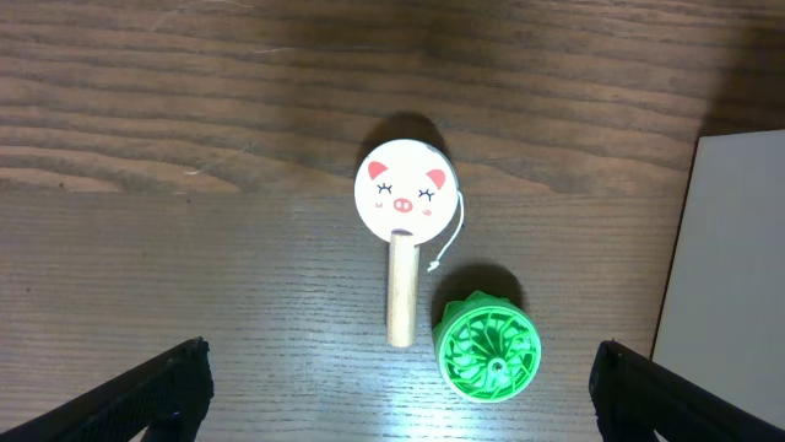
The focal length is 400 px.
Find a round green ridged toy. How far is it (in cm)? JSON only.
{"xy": [486, 338], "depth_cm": 19.0}
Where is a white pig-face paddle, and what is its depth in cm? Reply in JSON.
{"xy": [407, 195], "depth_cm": 18.8}
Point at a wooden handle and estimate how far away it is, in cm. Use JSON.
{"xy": [405, 251], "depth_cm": 19.1}
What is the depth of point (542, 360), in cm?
22.0
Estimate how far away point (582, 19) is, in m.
0.197
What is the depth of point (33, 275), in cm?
20.8
